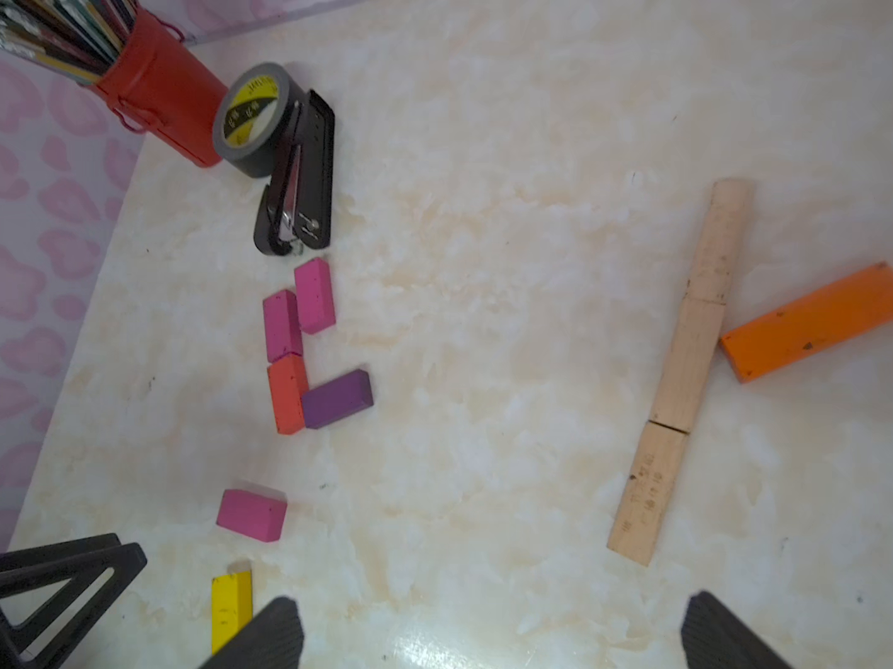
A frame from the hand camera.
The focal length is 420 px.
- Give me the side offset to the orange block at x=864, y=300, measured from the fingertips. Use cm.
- 20.6 cm right
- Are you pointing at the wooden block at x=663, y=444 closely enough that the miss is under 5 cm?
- No
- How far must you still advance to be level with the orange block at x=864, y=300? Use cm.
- 16.3 cm
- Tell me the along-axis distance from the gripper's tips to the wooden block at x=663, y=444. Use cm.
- 14.7 cm
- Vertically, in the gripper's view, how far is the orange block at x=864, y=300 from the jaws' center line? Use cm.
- 2.1 cm up
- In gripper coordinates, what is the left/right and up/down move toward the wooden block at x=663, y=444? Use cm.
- 10.5 cm right / 5.7 cm down
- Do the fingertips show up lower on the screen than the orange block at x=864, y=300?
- Yes
